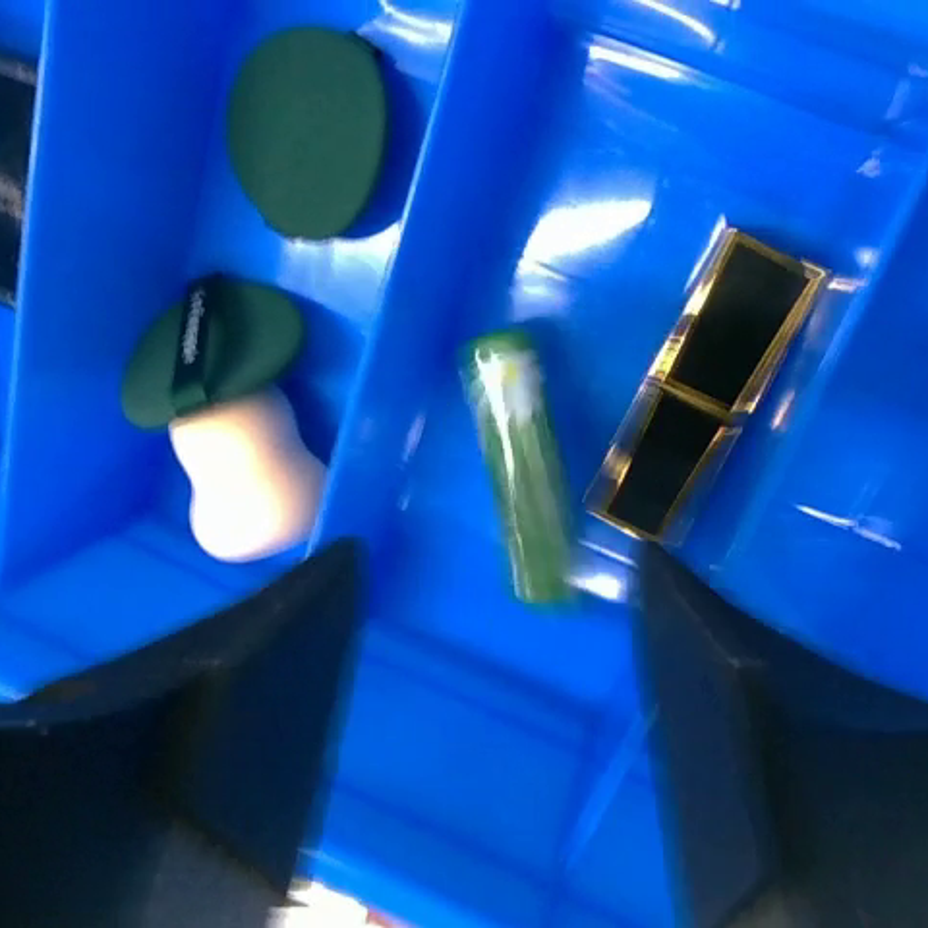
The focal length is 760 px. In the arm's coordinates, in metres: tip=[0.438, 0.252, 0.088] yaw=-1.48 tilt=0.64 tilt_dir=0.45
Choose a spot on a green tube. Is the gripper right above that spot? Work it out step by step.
Green tube: at (522, 493)
Going straight down, the gripper lands at: (552, 484)
Error right in the picture ~ -0.006 m
Error up in the picture ~ -0.002 m
Picture right, in the arm's axes = (cos(yaw), sin(yaw)) = (cos(-1.48), sin(-1.48)) = (0.091, -0.996)
Picture up, in the arm's axes = (-sin(yaw), cos(yaw)) = (0.996, 0.091)
Move = error right * picture right + error up * picture up = -0.006 * (0.091, -0.996) + (-0.002) * (0.996, 0.091) = (-0.003, 0.006) m
New position = tip + move = (0.438, 0.252) + (-0.003, 0.006) = (0.435, 0.258) m
Distance to move = sqrt((-0.003)**2 + 0.006**2) = 0.007 m
Lined up (within 0.02 m)? 0.007 < 0.02, so yes
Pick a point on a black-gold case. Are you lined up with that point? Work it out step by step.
Black-gold case: at (706, 383)
Going straight down, the gripper lands at: (552, 484)
Error right in the picture ~ 0.037 m
Error up in the picture ~ 0.028 m
Picture right, in the arm's axes = (cos(yaw), sin(yaw)) = (cos(-1.48), sin(-1.48)) = (0.091, -0.996)
Picture up, in the arm's axes = (-sin(yaw), cos(yaw)) = (0.996, 0.091)
Move = error right * picture right + error up * picture up = 0.037 * (0.091, -0.996) + 0.028 * (0.996, 0.091) = (0.031, -0.034) m
New position = tip + move = (0.438, 0.252) + (0.031, -0.034) = (0.469, 0.218) m
Distance to move = sqrt(0.031**2 + (-0.034)**2) = 0.046 m
Lined up (within 0.02 m)? 0.046 >= 0.02, so no
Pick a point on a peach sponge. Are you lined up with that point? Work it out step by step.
Peach sponge: at (248, 493)
Going straight down, the gripper lands at: (552, 484)
Error right in the picture ~ -0.077 m
Error up in the picture ~ -0.004 m
Picture right, in the arm's axes = (cos(yaw), sin(yaw)) = (cos(-1.48), sin(-1.48)) = (0.091, -0.996)
Picture up, in the arm's axes = (-sin(yaw), cos(yaw)) = (0.996, 0.091)
Move = error right * picture right + error up * picture up = -0.077 * (0.091, -0.996) + (-0.004) * (0.996, 0.091) = (-0.011, 0.076) m
New position = tip + move = (0.438, 0.252) + (-0.011, 0.076) = (0.427, 0.328) m
Distance to move = sqrt((-0.011)**2 + 0.076**2) = 0.077 m
Lined up (within 0.02 m)? 0.077 >= 0.02, so no
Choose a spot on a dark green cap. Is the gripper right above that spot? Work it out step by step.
Dark green cap: at (209, 348)
Going straight down, the gripper lands at: (552, 484)
Error right in the picture ~ -0.086 m
Error up in the picture ~ 0.033 m
Picture right, in the arm's axes = (cos(yaw), sin(yaw)) = (cos(-1.48), sin(-1.48)) = (0.091, -0.996)
Picture up, in the arm's axes = (-sin(yaw), cos(yaw)) = (0.996, 0.091)
Move = error right * picture right + error up * picture up = -0.086 * (0.091, -0.996) + 0.033 * (0.996, 0.091) = (0.025, 0.089) m
New position = tip + move = (0.438, 0.252) + (0.025, 0.089) = (0.463, 0.341) m
Distance to move = sqrt(0.025**2 + 0.089**2) = 0.092 m
Lined up (within 0.02 m)? 0.092 >= 0.02, so no
